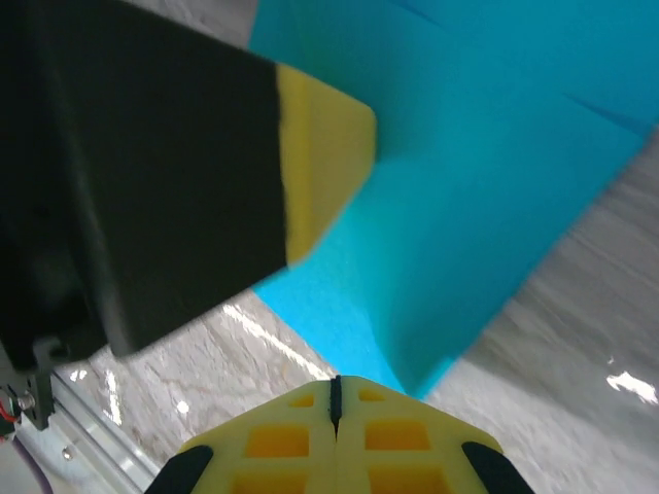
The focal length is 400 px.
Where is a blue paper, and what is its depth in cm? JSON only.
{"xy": [492, 160], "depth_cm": 8.7}
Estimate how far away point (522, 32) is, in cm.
7.7
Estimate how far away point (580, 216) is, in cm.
8.1
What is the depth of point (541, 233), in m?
0.085
